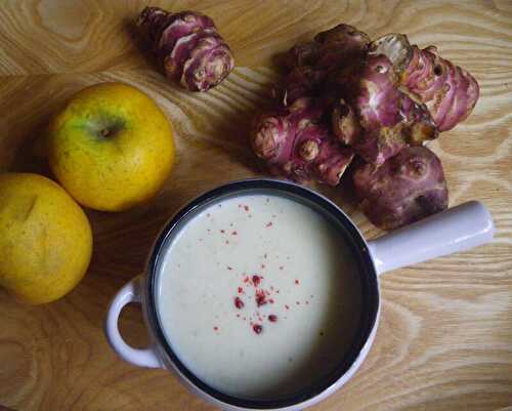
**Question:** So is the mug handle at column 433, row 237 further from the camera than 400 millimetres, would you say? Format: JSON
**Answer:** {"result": true}

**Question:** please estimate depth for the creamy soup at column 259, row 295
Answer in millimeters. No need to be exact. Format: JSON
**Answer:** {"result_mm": 483}

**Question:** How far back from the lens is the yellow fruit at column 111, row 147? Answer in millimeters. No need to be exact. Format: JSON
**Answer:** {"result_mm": 506}

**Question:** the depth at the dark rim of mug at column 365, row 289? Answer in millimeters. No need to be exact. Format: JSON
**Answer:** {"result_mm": 482}

